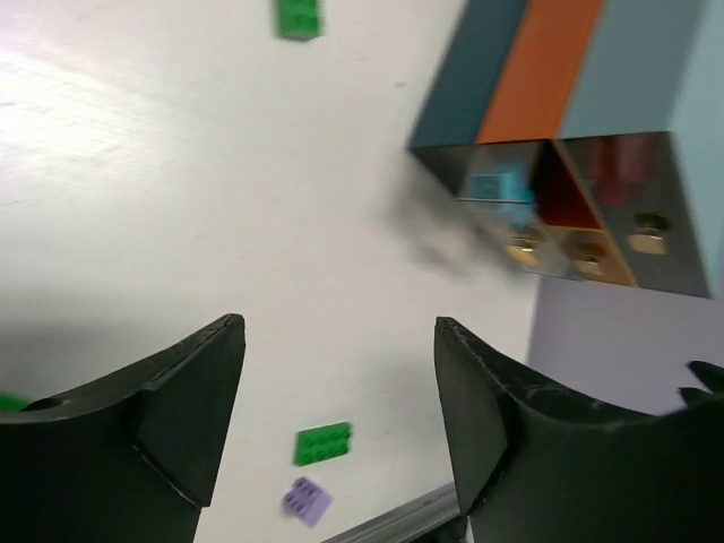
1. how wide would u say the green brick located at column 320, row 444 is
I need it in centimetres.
3.2 cm or so.
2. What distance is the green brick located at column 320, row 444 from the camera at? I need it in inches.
The depth is 17.0 in.
